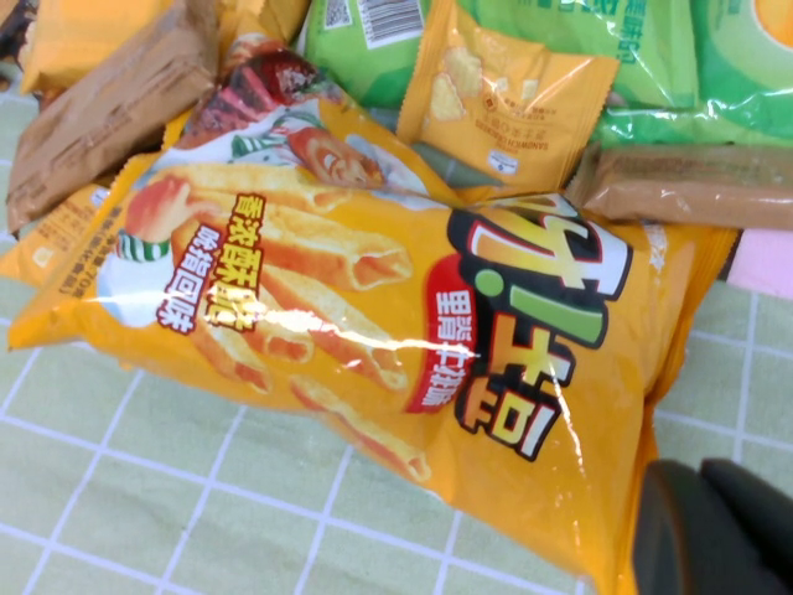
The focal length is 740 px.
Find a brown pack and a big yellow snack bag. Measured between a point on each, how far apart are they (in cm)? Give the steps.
Brown pack: at (703, 185), depth ~ 28.0 cm
Big yellow snack bag: at (274, 263), depth ~ 24.2 cm
Offset in the image plane ~ 15.8 cm
Depth offset = 28.0 - 24.2 = 3.8 cm
Straight-line distance = sqrt(offset in the image plane**2 + depth offset**2) = sqrt(15.8**2 + 3.8**2) = 16.3 cm
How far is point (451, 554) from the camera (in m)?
0.28
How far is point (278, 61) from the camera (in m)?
0.30
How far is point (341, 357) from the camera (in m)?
0.24
